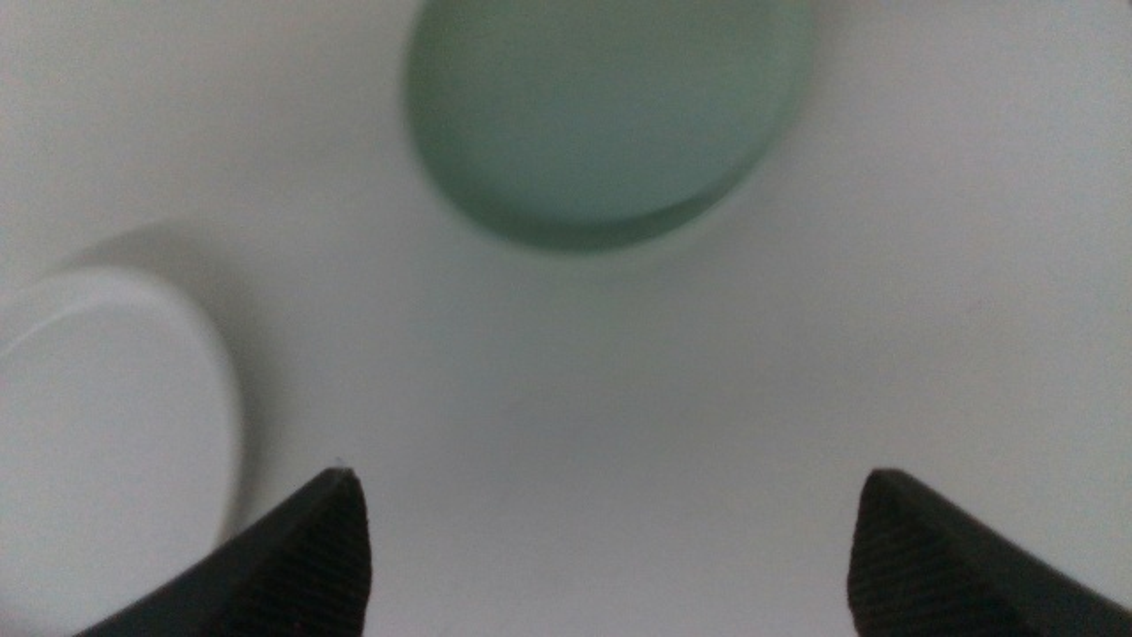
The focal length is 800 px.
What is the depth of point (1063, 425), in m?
0.30
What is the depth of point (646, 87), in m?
0.37
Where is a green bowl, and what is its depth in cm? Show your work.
Position in the image: (611, 114)
Edge pixels: (407, 126), (787, 126)
Apparent size = 787 - 407 = 380 px
True size ≈ 17.7 cm
Depth = focal length × true size / apparent size = 800 × 17.7 / 380 = 37.3 cm
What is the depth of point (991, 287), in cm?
31.6
